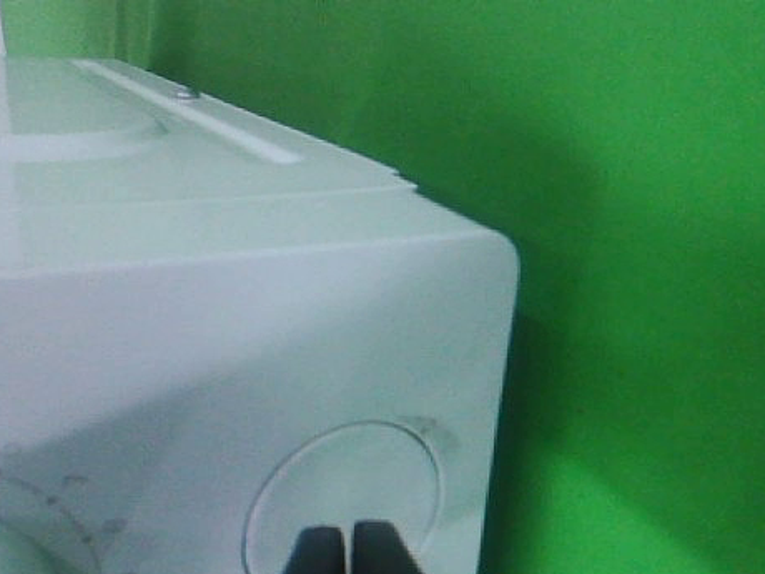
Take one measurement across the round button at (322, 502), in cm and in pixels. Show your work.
Actual span: about 3.2 cm
Edge pixels: (246, 529), (436, 464)
Span in the image = sqrt((436 - 246)^2 + (529 - 464)^2) = 201 px
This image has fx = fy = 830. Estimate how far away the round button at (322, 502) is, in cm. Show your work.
Depth = focal length * actual span / span in the image = 830 * 3.2 / 201 = 13.2 cm
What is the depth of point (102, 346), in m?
0.104
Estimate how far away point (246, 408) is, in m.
0.116
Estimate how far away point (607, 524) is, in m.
0.139
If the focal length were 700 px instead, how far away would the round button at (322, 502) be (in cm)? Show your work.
Depth = focal length * actual span / span in the image = 700 * 3.2 / 201 = 11.1 cm
